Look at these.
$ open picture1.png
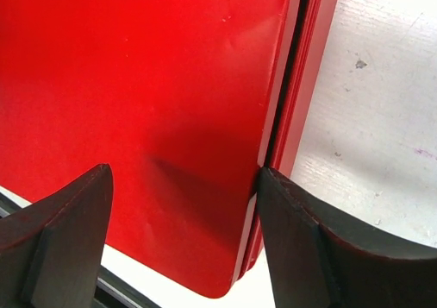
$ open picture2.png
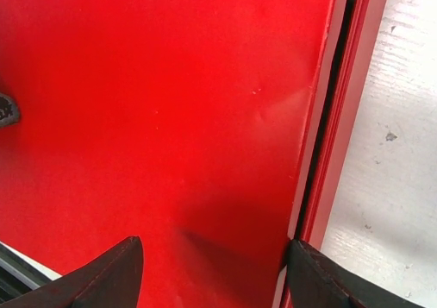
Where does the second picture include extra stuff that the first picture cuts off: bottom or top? Top
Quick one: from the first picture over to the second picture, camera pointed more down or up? Up
